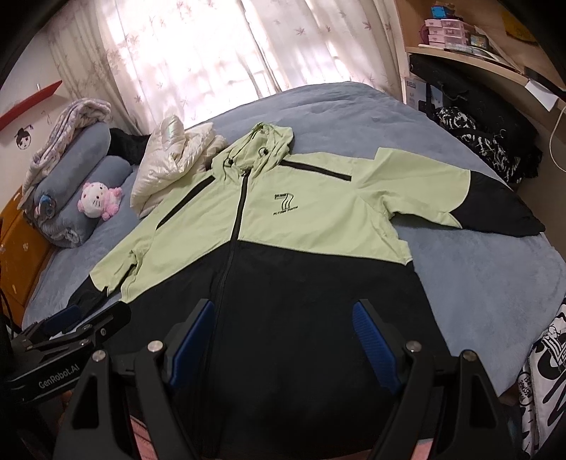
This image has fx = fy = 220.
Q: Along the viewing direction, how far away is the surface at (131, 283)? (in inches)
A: 14.9
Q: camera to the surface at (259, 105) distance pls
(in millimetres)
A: 1010
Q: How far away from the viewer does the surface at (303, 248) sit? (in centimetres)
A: 32.8
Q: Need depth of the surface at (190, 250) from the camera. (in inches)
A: 15.7
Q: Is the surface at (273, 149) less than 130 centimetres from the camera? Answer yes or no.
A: Yes
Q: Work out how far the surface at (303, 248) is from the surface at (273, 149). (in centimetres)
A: 35.1
